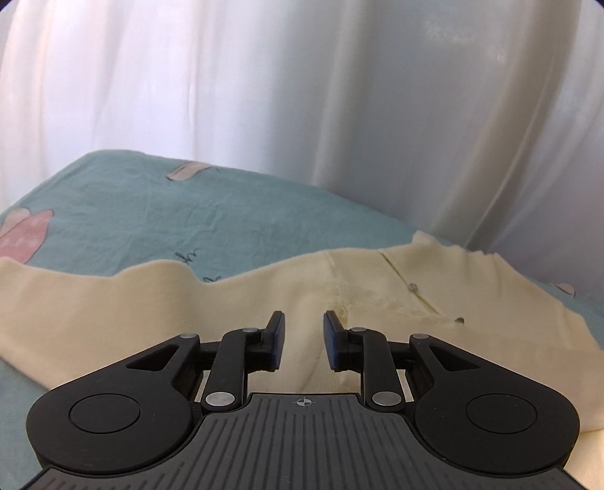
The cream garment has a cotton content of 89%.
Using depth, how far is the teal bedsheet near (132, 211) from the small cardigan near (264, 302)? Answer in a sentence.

The straight-line distance between the teal bedsheet near (132, 211) and the small cardigan near (264, 302) is 0.159 m.

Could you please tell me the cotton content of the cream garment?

The cream garment has a cotton content of 89%.

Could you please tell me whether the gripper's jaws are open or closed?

They are open.

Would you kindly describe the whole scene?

A cream-coloured garment with a sleeve stretched out to the left lies on teal fabric with a few pink shapes on it. Sheer white curtains hang in the background with light coming through them. A black two-fingered gripper is visible at the bottom of the view.

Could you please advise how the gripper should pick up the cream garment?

Pinch a fold of the fabric gently and lift it slowly so that it doesn't snag or stretch.

